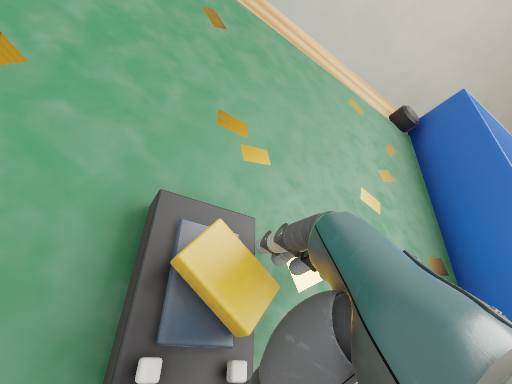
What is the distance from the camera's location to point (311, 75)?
1.798 ft

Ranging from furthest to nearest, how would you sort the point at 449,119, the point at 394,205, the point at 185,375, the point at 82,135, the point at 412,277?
the point at 449,119
the point at 394,205
the point at 82,135
the point at 185,375
the point at 412,277

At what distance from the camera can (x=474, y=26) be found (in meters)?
2.198

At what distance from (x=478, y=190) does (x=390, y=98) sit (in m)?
2.645

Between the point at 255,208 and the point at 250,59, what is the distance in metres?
0.277

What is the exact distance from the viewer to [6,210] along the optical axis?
0.584 ft

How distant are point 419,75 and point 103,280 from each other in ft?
10.230

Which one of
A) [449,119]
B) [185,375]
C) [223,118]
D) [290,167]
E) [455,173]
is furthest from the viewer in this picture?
[449,119]

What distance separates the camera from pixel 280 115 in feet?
1.360

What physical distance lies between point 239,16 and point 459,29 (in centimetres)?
263.7

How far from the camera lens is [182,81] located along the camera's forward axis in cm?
32.9

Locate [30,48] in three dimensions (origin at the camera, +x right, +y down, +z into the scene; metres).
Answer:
(-0.201, -0.128, 0.241)

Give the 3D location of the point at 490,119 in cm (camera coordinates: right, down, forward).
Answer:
(60.1, -18.6, 69.2)

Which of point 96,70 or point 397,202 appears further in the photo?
point 397,202

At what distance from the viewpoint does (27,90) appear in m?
0.222

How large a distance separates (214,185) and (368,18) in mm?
2629

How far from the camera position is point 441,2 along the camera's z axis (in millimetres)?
2103

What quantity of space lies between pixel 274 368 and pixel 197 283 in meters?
0.092

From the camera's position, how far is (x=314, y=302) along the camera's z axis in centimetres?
9.5

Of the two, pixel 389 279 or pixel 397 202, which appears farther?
pixel 397 202

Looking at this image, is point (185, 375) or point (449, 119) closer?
point (185, 375)

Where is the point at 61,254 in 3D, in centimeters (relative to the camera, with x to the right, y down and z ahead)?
(-13.2, 4.2, 18.3)

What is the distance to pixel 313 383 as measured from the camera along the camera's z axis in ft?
0.286
